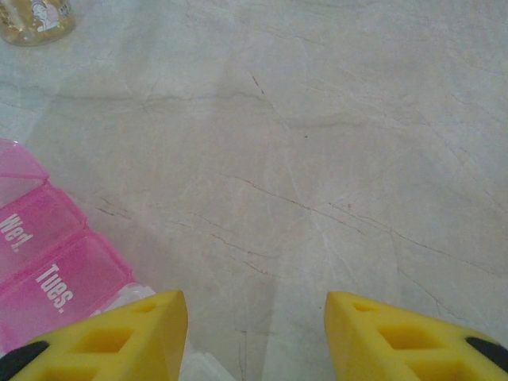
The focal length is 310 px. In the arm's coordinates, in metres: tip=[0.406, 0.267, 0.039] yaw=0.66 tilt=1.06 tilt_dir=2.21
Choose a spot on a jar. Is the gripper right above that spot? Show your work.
Jar: pixel (30, 23)
Going straight down, the gripper lands at: (252, 327)
Error right in the image: about -0.141 m
Error up in the image: about 0.176 m
Image right, in the arm's axes = (cos(yaw), sin(yaw)) = (cos(0.66), sin(0.66)) = (0.790, 0.613)
Image up, in the arm's axes = (-sin(yaw), cos(yaw)) = (-0.613, 0.790)
Move = error right * image right + error up * image up = -0.141 * (0.790, 0.613) + 0.176 * (-0.613, 0.790) = (-0.219, 0.053) m
New position = tip + move = (0.406, 0.267) + (-0.219, 0.053) = (0.187, 0.320) m
Distance to move = sqrt((-0.219)^2 + 0.053^2) = 0.225 m
Lined up (within 0.02 m)? 0.225 >= 0.02, so no
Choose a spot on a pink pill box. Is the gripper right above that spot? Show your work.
Pink pill box: pixel (60, 270)
Going straight down, the gripper lands at: (252, 327)
Error right in the image: about -0.063 m
Error up in the image: about 0.012 m
Image right, in the arm's axes = (cos(yaw), sin(yaw)) = (cos(0.66), sin(0.66)) = (0.790, 0.613)
Image up, in the arm's axes = (-sin(yaw), cos(yaw)) = (-0.613, 0.790)
Move = error right * image right + error up * image up = -0.063 * (0.790, 0.613) + 0.012 * (-0.613, 0.790) = (-0.057, -0.029) m
New position = tip + move = (0.406, 0.267) + (-0.057, -0.029) = (0.349, 0.238) m
Distance to move = sqrt((-0.057)^2 + (-0.029)^2) = 0.064 m
Lined up (within 0.02 m)? 0.064 >= 0.02, so no
